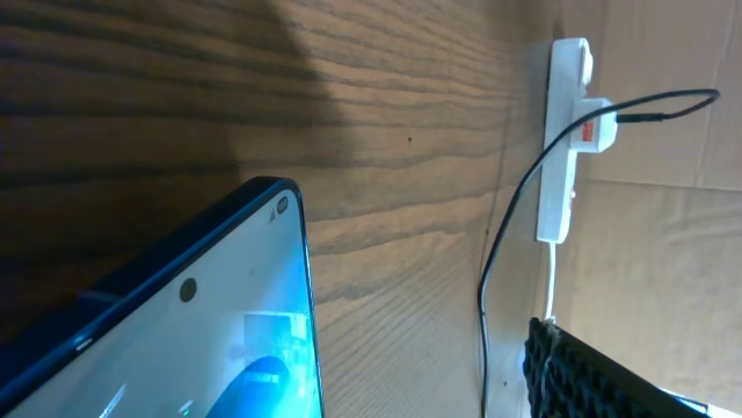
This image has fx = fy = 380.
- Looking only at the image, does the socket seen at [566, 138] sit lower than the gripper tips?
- no
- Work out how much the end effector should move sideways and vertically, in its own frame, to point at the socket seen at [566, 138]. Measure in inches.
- right 7.4 inches, then down 1.1 inches
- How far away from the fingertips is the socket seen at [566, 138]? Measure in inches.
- 13.7 inches
